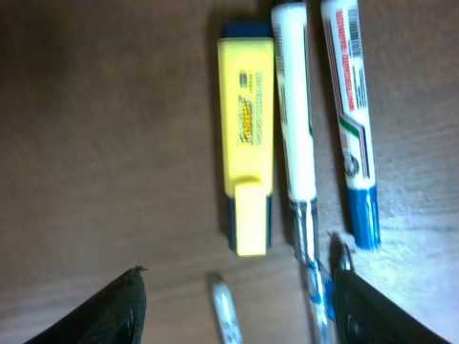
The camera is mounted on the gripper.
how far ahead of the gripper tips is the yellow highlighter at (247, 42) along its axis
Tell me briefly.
Approximately 0.078 metres.
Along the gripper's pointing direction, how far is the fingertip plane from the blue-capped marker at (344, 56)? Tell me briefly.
0.080 metres in the pointing direction.
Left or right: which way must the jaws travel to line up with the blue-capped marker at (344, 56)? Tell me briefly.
My answer: right.
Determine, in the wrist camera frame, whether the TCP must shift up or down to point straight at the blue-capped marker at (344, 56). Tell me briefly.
Up, in the image.
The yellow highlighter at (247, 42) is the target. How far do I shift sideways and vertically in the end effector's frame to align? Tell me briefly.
It's 0.002 metres to the right and 0.066 metres up.
